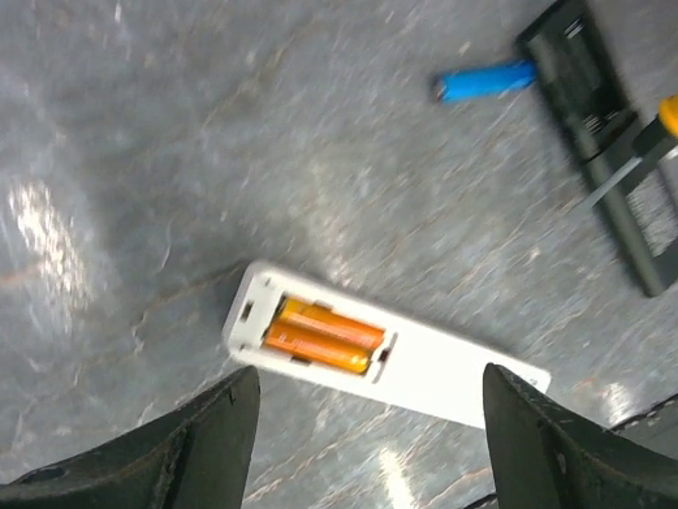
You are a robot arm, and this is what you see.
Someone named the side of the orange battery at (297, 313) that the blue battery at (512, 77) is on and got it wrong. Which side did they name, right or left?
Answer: left
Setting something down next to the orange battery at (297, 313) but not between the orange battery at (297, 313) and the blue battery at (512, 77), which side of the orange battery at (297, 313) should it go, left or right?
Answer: left
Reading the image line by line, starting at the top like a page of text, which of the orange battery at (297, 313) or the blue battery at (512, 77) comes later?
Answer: the orange battery
